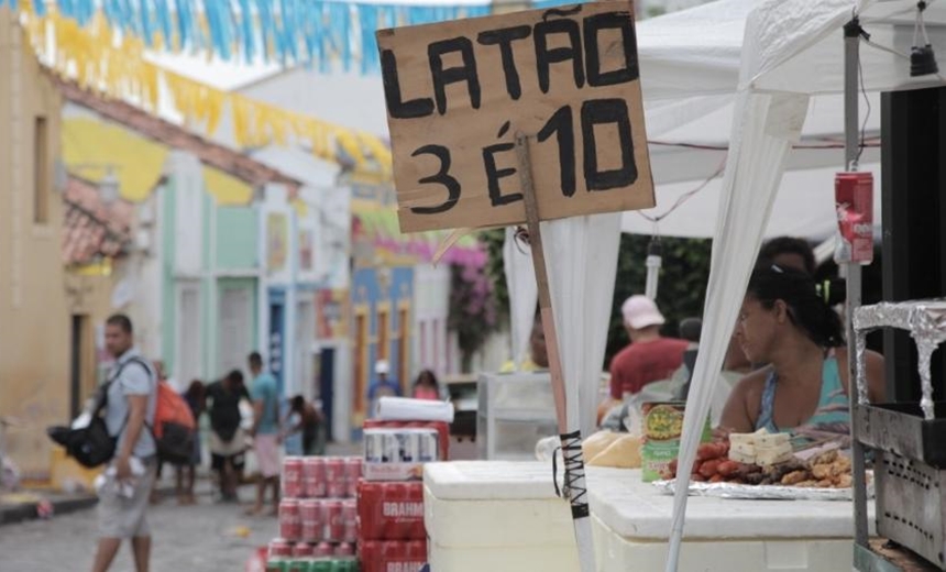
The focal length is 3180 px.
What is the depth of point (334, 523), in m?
13.262
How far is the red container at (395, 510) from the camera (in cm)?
1203.9
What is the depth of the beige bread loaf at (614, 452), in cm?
1059.3
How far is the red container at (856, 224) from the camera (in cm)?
756.3
